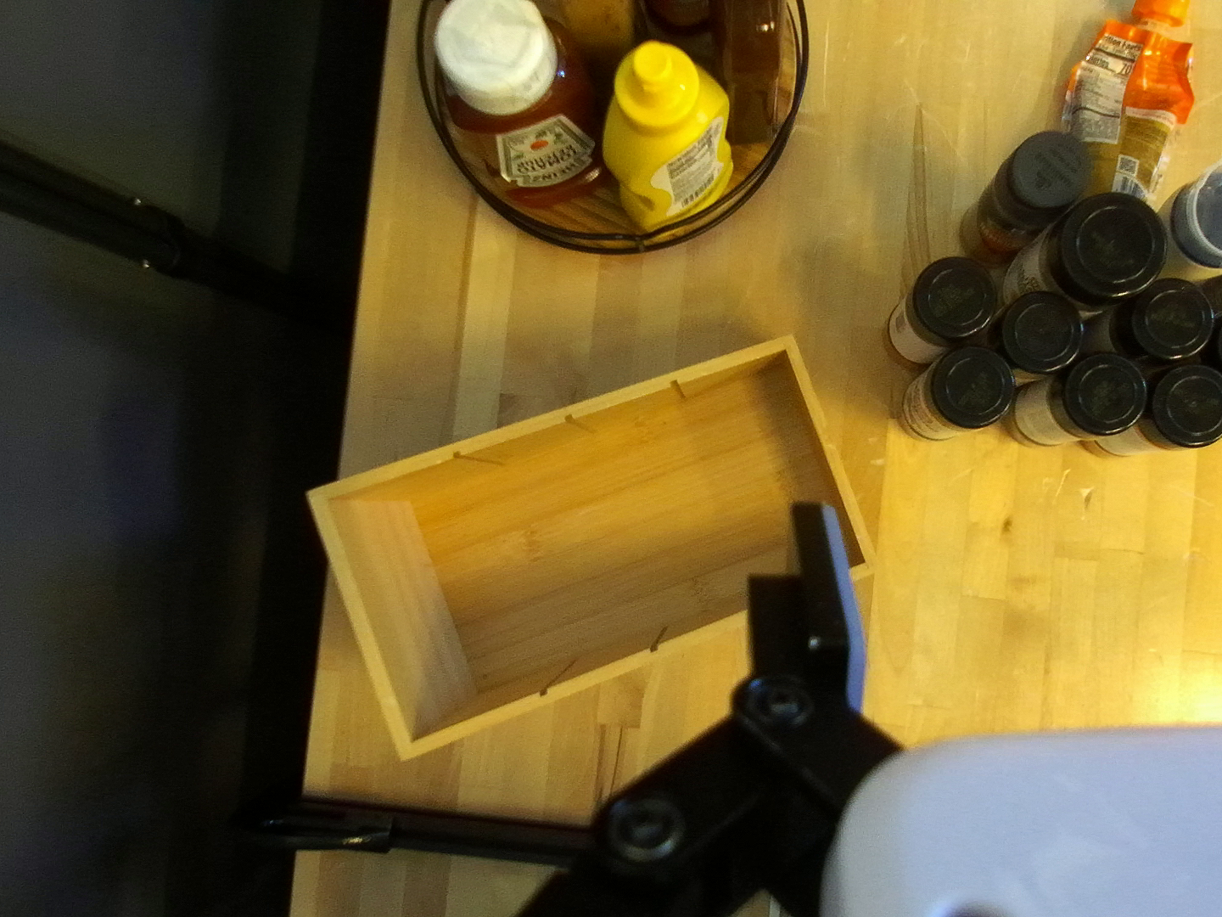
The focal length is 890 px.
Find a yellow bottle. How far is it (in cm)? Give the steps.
Pixel: (669, 157)
Edges: (602, 137), (724, 132)
Apparent span = √((724 − 602)² + (137 − 132)²) = 122 px
Physical span ≈ 6.6 cm
Depth = focal length × physical span / apparent span = 890 × 6.6 / 122 = 48.1 cm
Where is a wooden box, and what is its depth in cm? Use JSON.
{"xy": [550, 546], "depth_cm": 57.2}
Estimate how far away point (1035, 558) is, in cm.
57.1
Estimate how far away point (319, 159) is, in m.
0.81
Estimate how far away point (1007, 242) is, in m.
0.52
